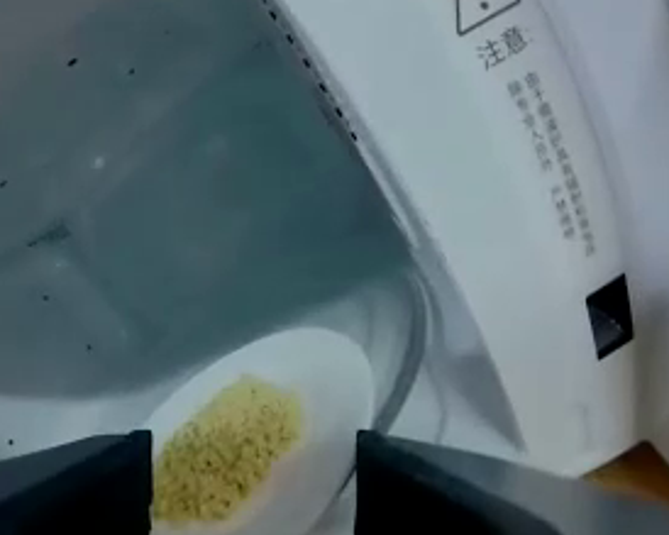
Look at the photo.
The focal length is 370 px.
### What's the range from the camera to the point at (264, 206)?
Maybe 33.0 cm.

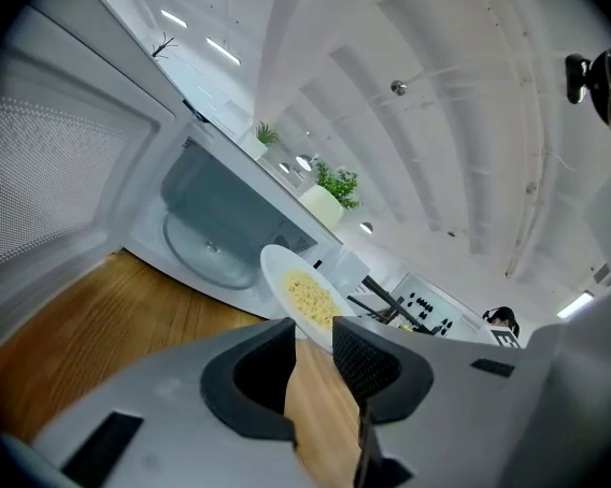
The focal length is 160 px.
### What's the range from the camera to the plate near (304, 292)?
Maybe 14.8 cm.

